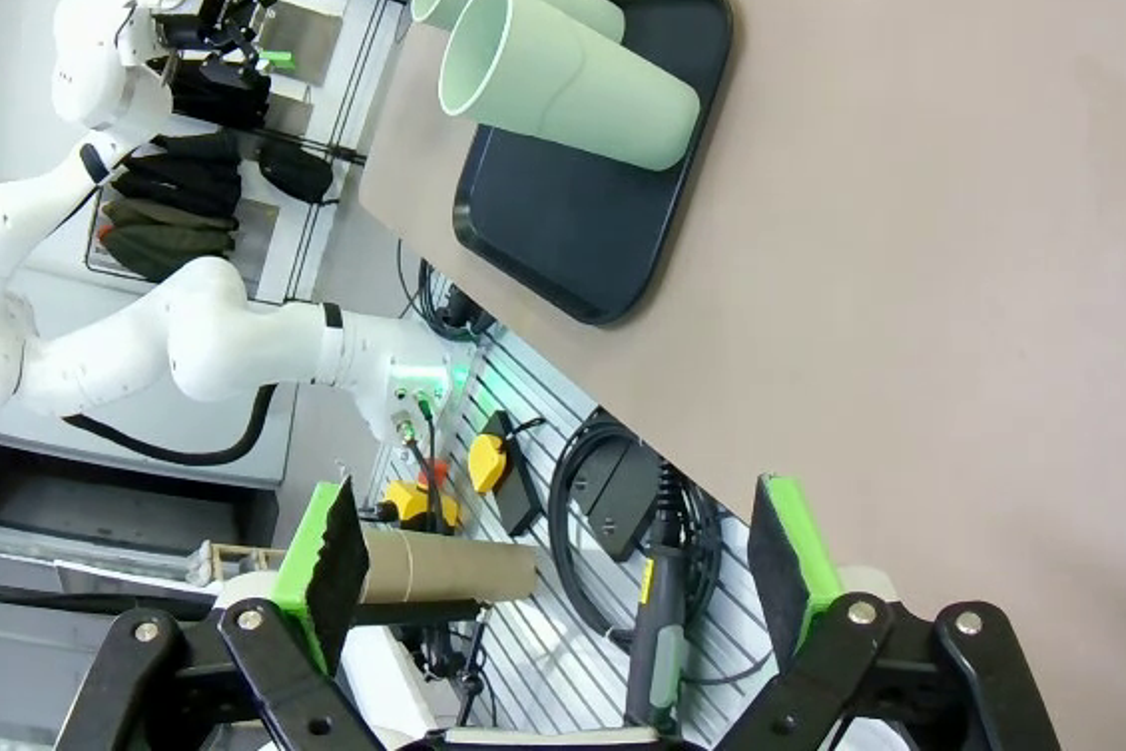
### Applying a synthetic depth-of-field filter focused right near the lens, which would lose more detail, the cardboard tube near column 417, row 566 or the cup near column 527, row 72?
The cardboard tube.

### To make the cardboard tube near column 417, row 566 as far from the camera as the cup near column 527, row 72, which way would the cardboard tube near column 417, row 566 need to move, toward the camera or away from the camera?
Toward the camera.

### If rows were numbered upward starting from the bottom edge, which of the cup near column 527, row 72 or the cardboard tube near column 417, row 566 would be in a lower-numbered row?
The cardboard tube.

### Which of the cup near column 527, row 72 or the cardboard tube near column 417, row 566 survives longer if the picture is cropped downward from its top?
The cardboard tube.

